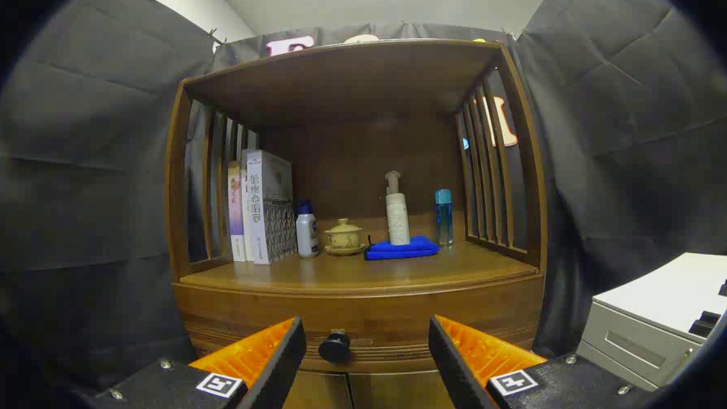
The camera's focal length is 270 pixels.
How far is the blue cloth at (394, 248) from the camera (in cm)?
51.7
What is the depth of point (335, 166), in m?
0.67
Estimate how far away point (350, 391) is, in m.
0.30
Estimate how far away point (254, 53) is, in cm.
115.5
